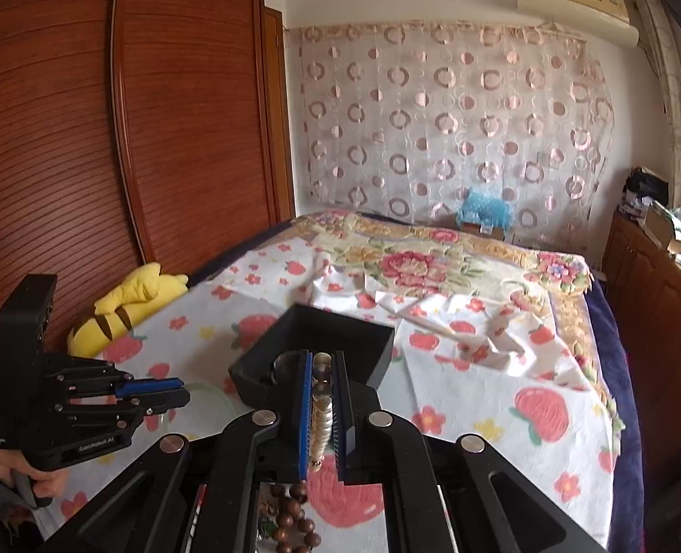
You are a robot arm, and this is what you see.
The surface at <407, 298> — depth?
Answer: About 91.6 centimetres.
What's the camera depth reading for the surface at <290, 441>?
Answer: About 7.0 centimetres.
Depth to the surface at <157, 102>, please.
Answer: About 71.2 centimetres.
